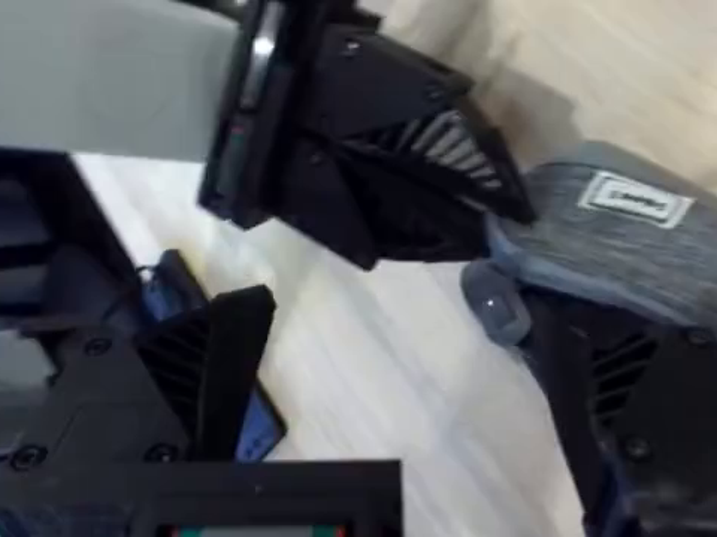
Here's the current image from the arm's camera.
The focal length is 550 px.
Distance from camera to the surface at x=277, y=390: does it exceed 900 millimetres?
No.
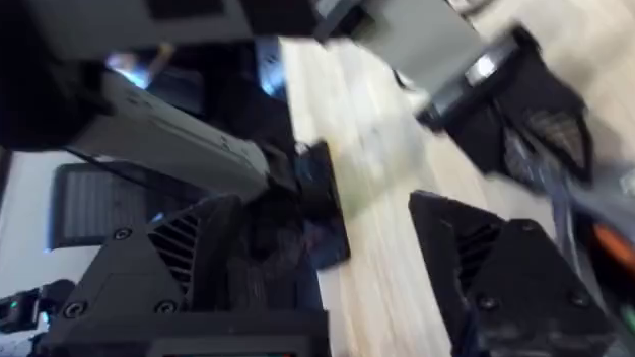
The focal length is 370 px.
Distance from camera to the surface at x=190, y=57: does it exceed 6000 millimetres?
No.
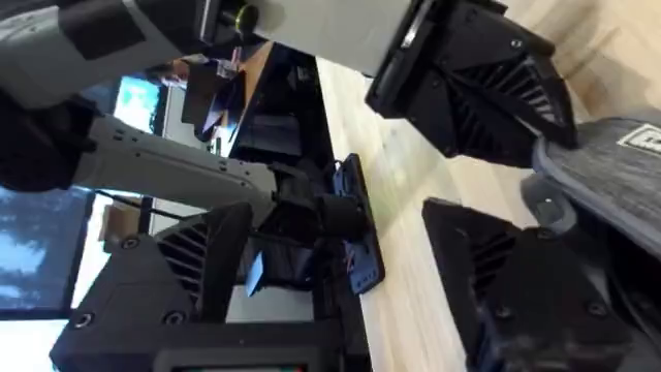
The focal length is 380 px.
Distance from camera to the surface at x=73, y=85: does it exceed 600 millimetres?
No.
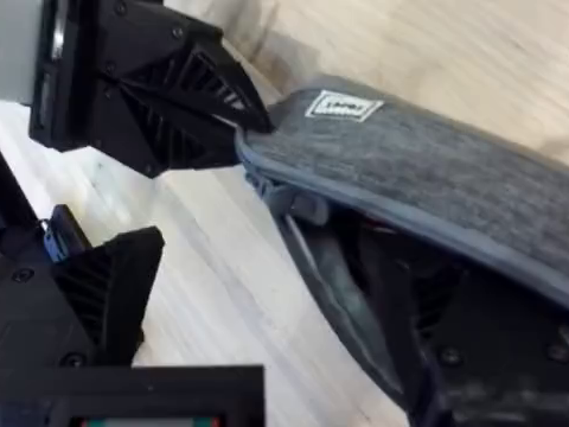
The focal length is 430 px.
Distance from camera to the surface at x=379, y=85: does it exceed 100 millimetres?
Yes.
